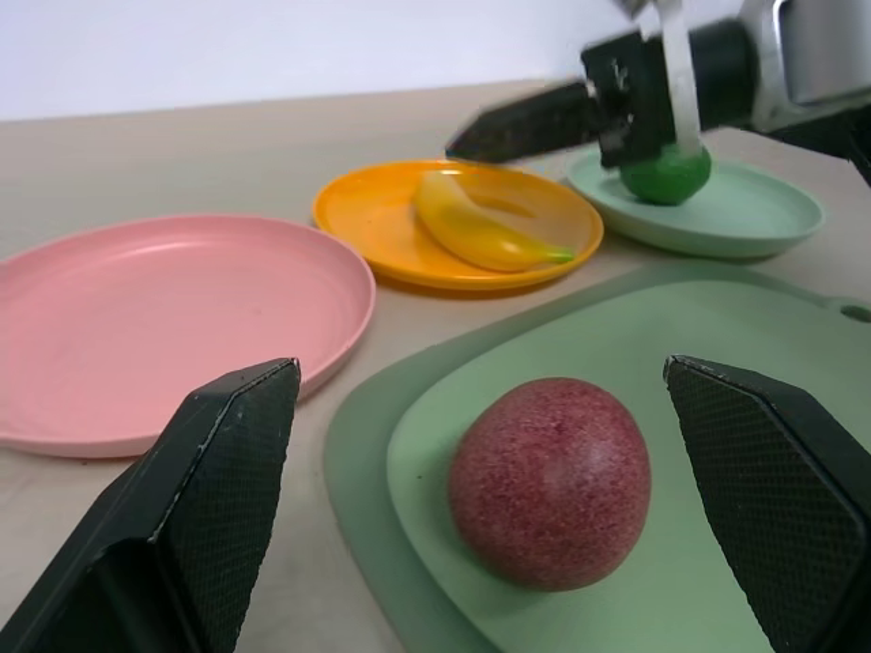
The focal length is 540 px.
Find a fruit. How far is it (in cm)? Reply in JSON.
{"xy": [549, 483], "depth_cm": 14.3}
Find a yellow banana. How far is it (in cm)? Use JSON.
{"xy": [464, 227], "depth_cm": 33.3}
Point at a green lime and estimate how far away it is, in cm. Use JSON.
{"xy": [667, 180], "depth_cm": 40.0}
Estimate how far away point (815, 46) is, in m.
0.21
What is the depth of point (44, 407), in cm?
21.9
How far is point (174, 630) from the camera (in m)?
0.06
